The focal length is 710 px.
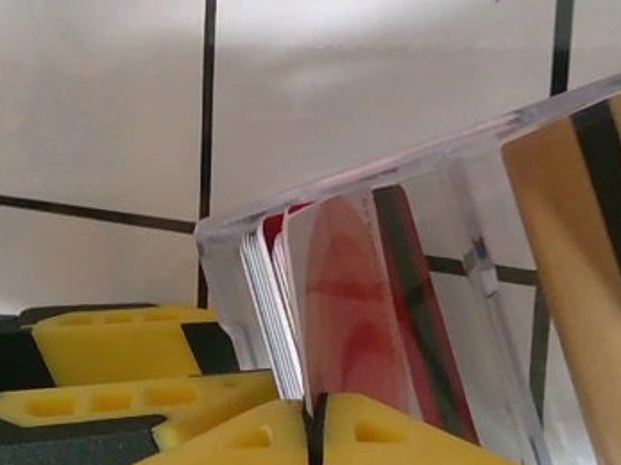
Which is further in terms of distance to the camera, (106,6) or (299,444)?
(106,6)

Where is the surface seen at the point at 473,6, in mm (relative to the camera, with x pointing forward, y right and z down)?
(168, 39, -55)

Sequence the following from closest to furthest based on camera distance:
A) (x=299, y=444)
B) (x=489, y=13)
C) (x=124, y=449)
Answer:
(x=299, y=444) < (x=124, y=449) < (x=489, y=13)

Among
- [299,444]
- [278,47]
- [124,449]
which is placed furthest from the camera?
[278,47]

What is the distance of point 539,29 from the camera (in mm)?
162

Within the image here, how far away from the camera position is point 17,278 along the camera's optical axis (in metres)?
0.259

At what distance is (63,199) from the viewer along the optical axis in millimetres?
242

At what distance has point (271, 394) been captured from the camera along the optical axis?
0.502 feet

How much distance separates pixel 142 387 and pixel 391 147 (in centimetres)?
8.5

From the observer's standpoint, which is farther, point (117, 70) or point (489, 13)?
point (117, 70)

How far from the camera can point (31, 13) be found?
23.8 cm

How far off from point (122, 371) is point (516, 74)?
12.8cm

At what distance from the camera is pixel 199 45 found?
0.207 meters

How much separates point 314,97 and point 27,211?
0.122 metres

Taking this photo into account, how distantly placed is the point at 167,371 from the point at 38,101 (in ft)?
0.362

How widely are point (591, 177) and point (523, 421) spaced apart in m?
0.091

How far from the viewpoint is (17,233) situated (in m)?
0.256

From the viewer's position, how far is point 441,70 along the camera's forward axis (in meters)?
0.174

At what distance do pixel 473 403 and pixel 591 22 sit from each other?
9.4 centimetres

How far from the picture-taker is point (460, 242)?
0.573 feet

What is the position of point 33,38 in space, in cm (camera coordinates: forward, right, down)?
(23.9, -9.7, -6.7)

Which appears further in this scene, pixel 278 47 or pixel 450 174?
pixel 278 47

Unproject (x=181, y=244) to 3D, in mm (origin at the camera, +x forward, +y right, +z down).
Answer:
(220, -40, 3)
